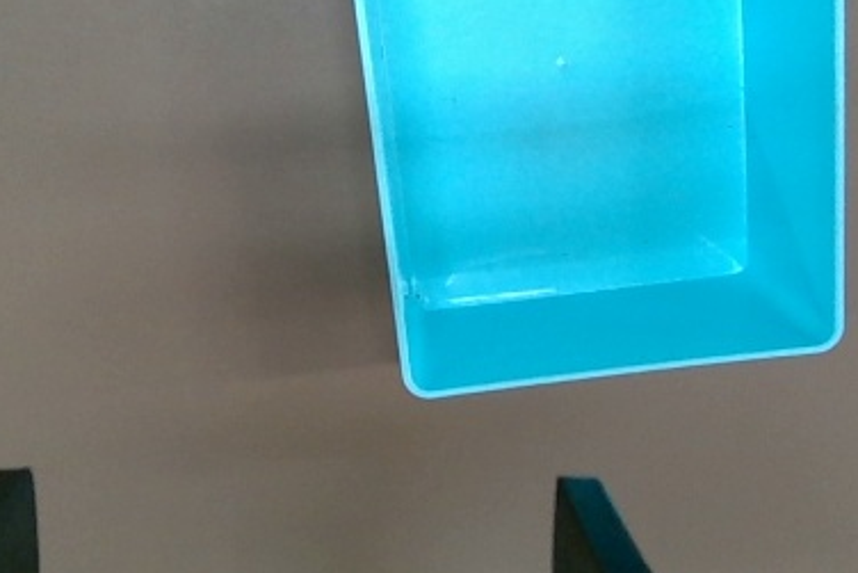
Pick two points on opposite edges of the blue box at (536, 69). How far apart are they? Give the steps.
Real size ≈ 25.8 cm
Endpoints: (368, 91), (843, 30)
Size in pixels = sqrt((843 - 368)^2 + (91 - 30)^2) = 479 px
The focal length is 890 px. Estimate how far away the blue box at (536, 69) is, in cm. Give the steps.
Depth = focal length * real size / size in pixels = 890 * 25.8 / 479 = 47.9 cm
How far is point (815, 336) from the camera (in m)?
0.47
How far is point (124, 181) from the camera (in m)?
0.56
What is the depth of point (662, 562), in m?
0.63
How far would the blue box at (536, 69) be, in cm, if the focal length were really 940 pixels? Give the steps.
Depth = focal length * real size / size in pixels = 940 * 25.8 / 479 = 50.6 cm
